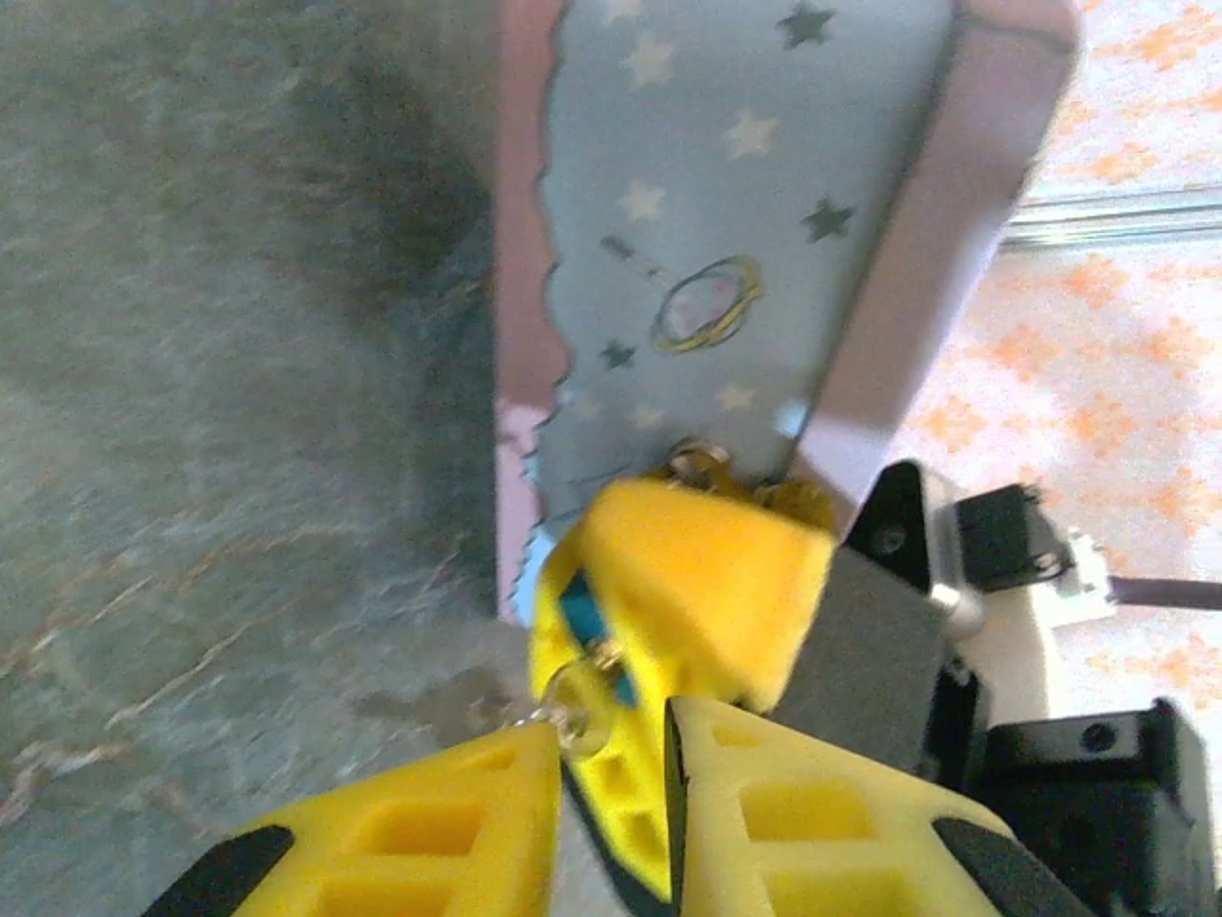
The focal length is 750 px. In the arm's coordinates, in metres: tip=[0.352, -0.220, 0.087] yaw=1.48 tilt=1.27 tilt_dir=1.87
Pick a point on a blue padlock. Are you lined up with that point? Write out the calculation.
Blue padlock: pixel (577, 618)
Going straight down, the gripper lands at: (171, 673)
Error right in the image: about 0.023 m
Error up in the image: about 0.008 m
Image right, in the arm's axes = (cos(yaw), sin(yaw)) = (cos(1.48), sin(1.48)) = (0.091, 0.996)
Image up, in the arm's axes = (-sin(yaw), cos(yaw)) = (-0.996, 0.091)
Move = error right * image right + error up * image up = 0.023 * (0.091, 0.996) + 0.008 * (-0.996, 0.091) = (-0.006, 0.024) m
New position = tip + move = (0.352, -0.220) + (-0.006, 0.024) = (0.346, -0.196) m
Length of the move = sqrt((-0.006)^2 + 0.024^2) = 0.025 m
Lined up (within 0.02 m)? 0.025 >= 0.02, so no
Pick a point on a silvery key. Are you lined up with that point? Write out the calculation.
Silvery key: pixel (573, 700)
Going straight down, the gripper lands at: (171, 673)
Error right in the image: about 0.023 m
Error up in the image: about -0.006 m
Image right, in the arm's axes = (cos(yaw), sin(yaw)) = (cos(1.48), sin(1.48)) = (0.091, 0.996)
Image up, in the arm's axes = (-sin(yaw), cos(yaw)) = (-0.996, 0.091)
Move = error right * image right + error up * image up = 0.023 * (0.091, 0.996) + (-0.006) * (-0.996, 0.091) = (0.008, 0.022) m
New position = tip + move = (0.352, -0.220) + (0.008, 0.022) = (0.360, -0.198) m
Length of the move = sqrt(0.008^2 + 0.022^2) = 0.023 m
Lined up (within 0.02 m)? 0.023 >= 0.02, so no
